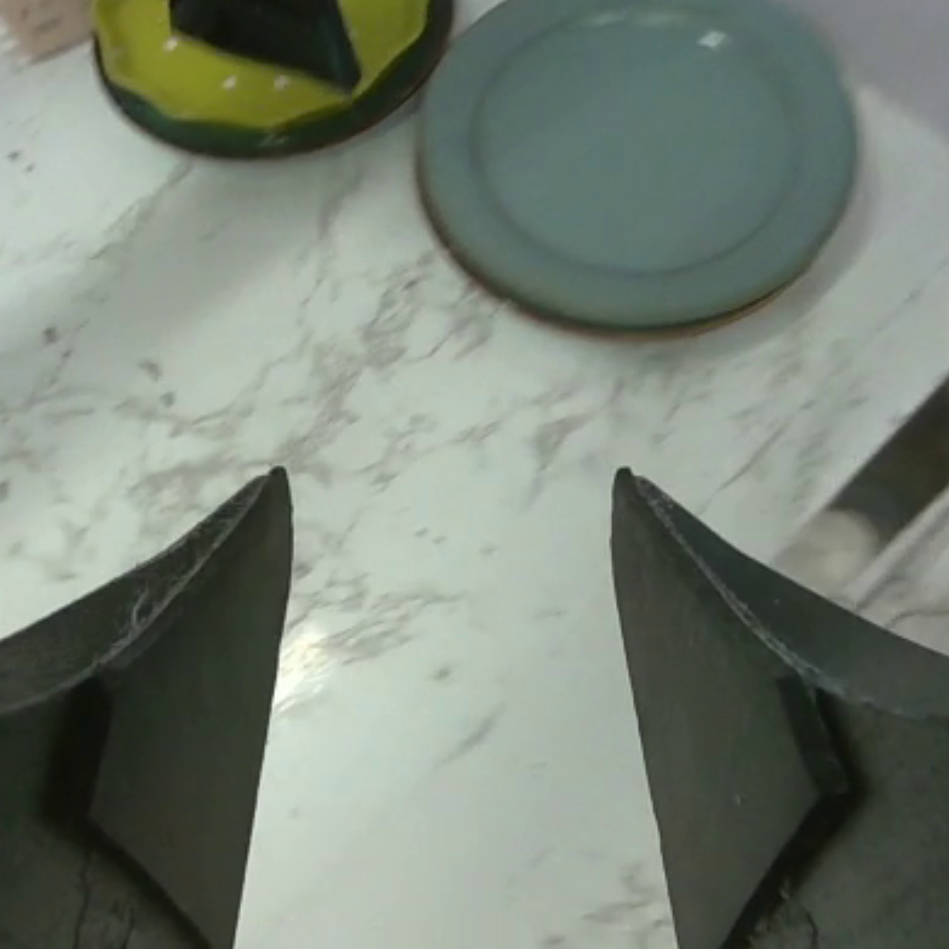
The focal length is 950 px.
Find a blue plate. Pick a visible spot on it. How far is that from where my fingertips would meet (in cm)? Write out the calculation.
Where the fingertips would meet: at (451, 501), depth ≈ 14.9 cm
Blue plate: at (639, 134), depth ≈ 49.5 cm
Ahead = object depth − fingertip depth = 49.5 − 14.9 = 34.6 cm
Right of the fingertips ≈ 9.3 cm
Down from the fingertips ≈ -14.3 cm
Straight-line distance = √(ahead² + right² + down²) = √(34.6² + 9.3² + (-14.3)²) = 38.6 cm
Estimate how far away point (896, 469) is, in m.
0.249
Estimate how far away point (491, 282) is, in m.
0.454
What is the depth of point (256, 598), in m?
0.121
